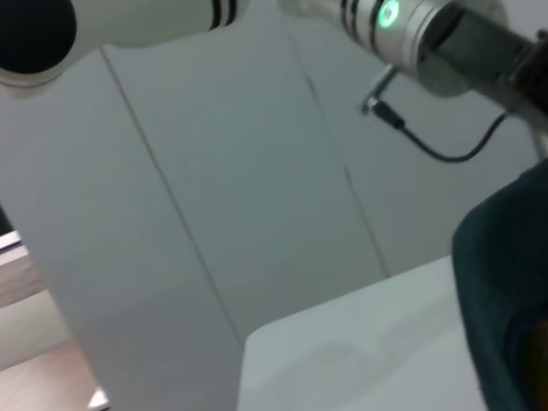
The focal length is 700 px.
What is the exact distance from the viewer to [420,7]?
373 mm

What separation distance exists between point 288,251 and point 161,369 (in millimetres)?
427

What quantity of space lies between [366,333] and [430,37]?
355 mm

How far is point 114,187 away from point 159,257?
0.587 feet

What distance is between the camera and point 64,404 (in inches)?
110.56

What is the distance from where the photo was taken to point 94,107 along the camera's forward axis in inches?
56.72

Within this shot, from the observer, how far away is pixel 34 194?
151.6cm

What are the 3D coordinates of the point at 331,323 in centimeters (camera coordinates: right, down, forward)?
(5.8, 11.9, 70.5)

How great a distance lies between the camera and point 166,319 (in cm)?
157.7

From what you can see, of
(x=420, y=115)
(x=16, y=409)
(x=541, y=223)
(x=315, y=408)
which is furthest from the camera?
(x=16, y=409)

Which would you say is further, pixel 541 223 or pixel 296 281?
pixel 296 281

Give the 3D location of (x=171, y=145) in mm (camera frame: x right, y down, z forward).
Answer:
(-211, -123, 1445)

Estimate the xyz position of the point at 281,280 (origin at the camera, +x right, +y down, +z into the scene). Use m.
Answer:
(0.016, 0.163, 1.520)

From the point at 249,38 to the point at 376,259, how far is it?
0.52 meters

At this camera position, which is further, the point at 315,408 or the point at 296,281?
the point at 296,281

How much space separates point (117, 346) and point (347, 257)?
1.879ft

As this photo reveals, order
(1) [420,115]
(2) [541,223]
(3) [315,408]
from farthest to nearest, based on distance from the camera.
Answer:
(1) [420,115], (3) [315,408], (2) [541,223]

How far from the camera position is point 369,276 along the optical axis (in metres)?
1.49

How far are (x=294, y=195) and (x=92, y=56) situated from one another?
1.608 feet

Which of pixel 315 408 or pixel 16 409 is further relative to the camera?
pixel 16 409

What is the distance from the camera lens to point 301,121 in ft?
4.59

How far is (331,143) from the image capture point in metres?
1.41

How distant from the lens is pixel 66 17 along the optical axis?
408 millimetres
